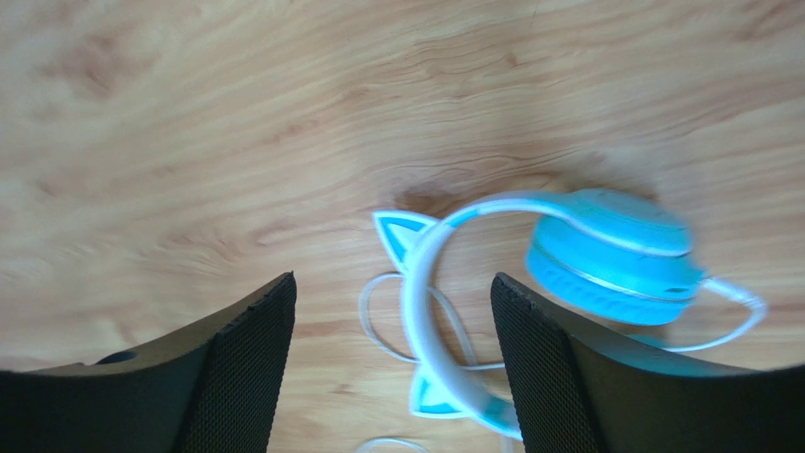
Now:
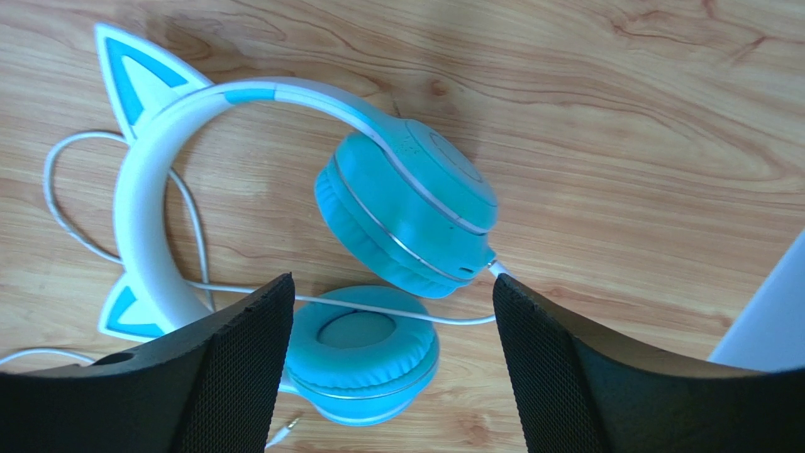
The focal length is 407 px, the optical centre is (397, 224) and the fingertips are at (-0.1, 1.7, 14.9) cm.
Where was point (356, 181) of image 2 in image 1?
[555, 249]
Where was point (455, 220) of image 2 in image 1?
[642, 251]
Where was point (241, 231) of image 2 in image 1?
[486, 317]
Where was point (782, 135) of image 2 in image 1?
out of view
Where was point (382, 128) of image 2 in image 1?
[558, 204]
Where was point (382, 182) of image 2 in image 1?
[568, 242]
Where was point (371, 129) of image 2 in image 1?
[551, 208]
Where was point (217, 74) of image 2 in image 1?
[440, 213]
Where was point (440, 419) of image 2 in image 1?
out of view
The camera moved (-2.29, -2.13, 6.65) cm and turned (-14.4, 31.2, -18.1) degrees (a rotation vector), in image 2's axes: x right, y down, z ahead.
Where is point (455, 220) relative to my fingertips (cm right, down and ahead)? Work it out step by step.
In image 1: (642, 251)
Lens distortion: small
Without the rotation = (642, 251) rotated by (14.4, -31.2, 18.1) degrees = (396, 183)
Parallax in x = 396 - 455 = -59 px
Pixels from centre = 396 - 397 = -1 px
Depth = (focal length * move right - pixels from centre * move ahead) / parallax = (407 * (-2.29) - (-1) * 6.65) / (-59) = (-932.03 - (-6.65)) / (-59) = -925.38 / (-59) = 15.7 cm
Right of the camera = (x - centre x) * depth / focal length = (455 - 397) * 15.7 / 407 = 2.2 cm
Down from the camera = (y - centre y) * depth / focal length = (220 - 224) * 15.7 / 407 = -0.2 cm
From the fingertips = (right, down, depth) - fingertips = (2.2, -0.2, 15.7) - (-0.1, 1.7, 14.9) = (2.3, -1.9, 0.8) cm
If I closed now, would that point be between the fingertips? no
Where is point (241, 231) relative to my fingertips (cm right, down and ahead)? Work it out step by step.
In image 1: (486, 317)
Lens distortion: small
Without the rotation = (486, 317) rotated by (14.4, -31.2, 18.1) degrees = (243, 201)
Parallax in y = 201 - 231 = -30 px
Pixels from centre = 201 - 224 = -23 px
Depth = (focal length * move down - pixels from centre * move ahead) / parallax = (407 * (-2.13) - (-23) * 6.65) / (-30) = (-866.91 - (-152.95)) / (-30) = -713.96 / (-30) = 23.8 cm
Right of the camera = (x - centre x) * depth / focal length = (241 - 397) * 23.8 / 407 = -9.1 cm
Down from the camera = (y - centre y) * depth / focal length = (231 - 224) * 23.8 / 407 = 0.4 cm
From the fingertips = (right, down, depth) - fingertips = (-9.1, 0.4, 23.8) - (-0.1, 1.7, 14.9) = (-9.0, -1.3, 8.9) cm
If I closed now, would that point be between the fingertips? no
